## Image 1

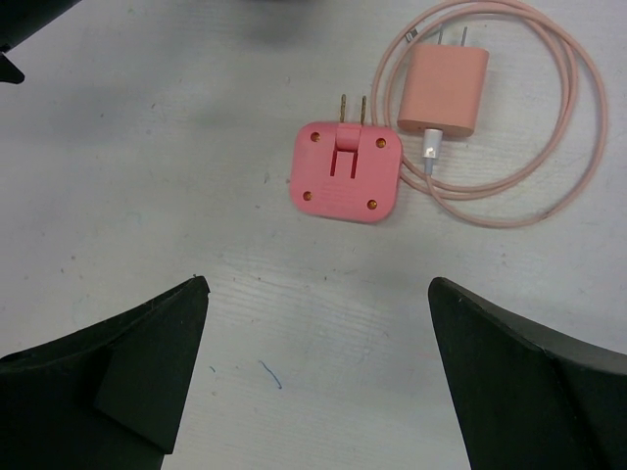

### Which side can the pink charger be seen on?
right

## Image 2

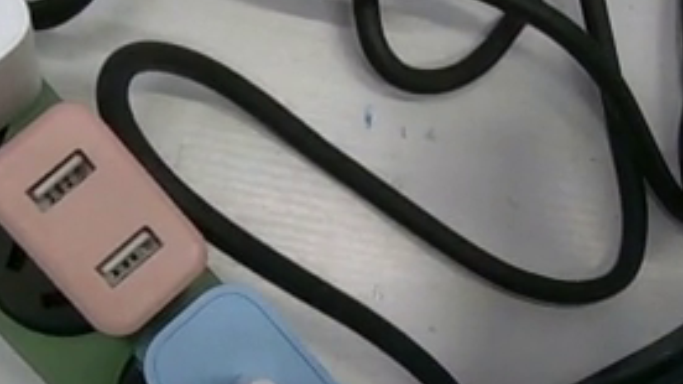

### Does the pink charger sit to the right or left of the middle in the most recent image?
left

